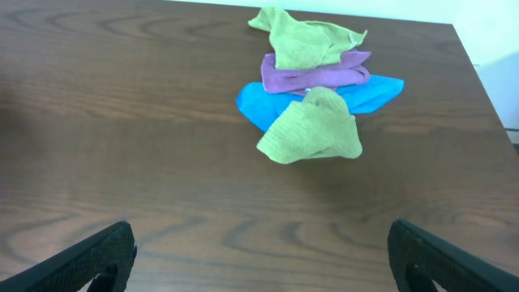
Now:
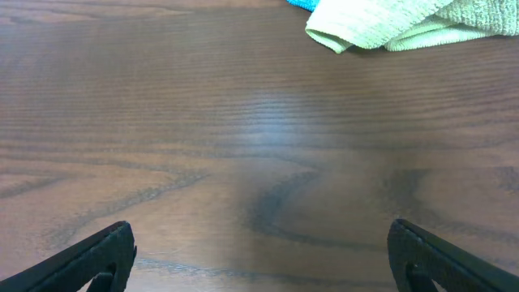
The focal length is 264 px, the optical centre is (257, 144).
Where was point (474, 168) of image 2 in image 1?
[321, 222]
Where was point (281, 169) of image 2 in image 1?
[239, 218]
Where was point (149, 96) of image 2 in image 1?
[174, 173]
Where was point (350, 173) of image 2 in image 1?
[269, 222]
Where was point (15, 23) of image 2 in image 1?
[90, 116]
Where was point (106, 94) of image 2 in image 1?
[150, 170]
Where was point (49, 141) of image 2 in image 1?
[121, 195]
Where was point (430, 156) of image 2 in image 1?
[304, 215]
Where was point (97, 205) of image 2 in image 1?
[151, 231]
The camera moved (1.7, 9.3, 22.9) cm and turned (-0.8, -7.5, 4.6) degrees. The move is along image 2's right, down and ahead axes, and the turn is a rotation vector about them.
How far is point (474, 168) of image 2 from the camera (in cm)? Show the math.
Same point in image 1: (321, 222)
Lens distortion: small
Corrected for the turn = (321, 222) rotated by (0.8, 7.5, -4.6) degrees = (365, 214)
Shift in x = 365 − 474 = -109 px
Pixels from centre = 365 − 257 = 108 px
Depth = (focal length × move right − pixels from centre × move ahead) ÷ shift = (264 × 1.7 − 108 × 22.9) ÷ (-109) = (448.8 − 2473.2) ÷ (-109) = -2024.4 ÷ (-109) = 18.6 cm
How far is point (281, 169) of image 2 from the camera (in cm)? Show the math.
Same point in image 1: (239, 218)
Lens distortion: small
Corrected for the turn = (239, 218) rotated by (0.8, 7.5, -4.6) degrees = (279, 214)
Shift in y = 214 − 169 = 45 px
Pixels from centre = 214 − 144 = 70 px
Depth = (focal length × move down − pixels from centre × move ahead) ÷ shift = (264 × 9.3 − 70 × 22.9) ÷ 45 = (2455.2 − 1603) ÷ 45 = 852.2 ÷ 45 = 18.9 cm
